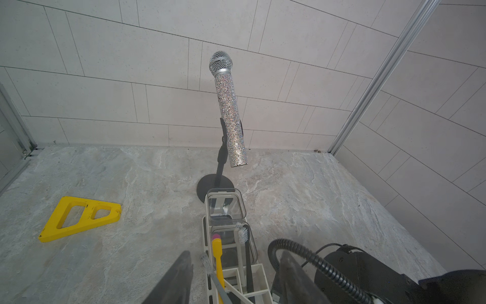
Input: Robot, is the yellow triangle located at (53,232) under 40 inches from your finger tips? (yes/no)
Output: Yes.
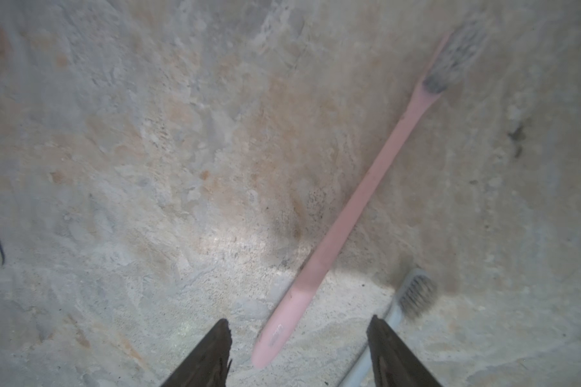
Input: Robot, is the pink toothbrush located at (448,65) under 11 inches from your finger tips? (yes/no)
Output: Yes.
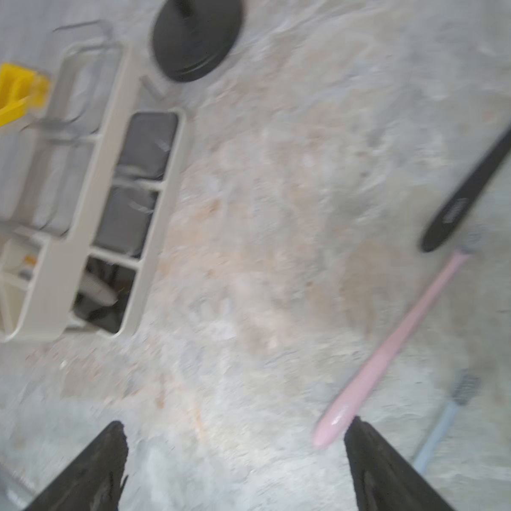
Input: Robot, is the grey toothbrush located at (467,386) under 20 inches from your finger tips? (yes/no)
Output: Yes.
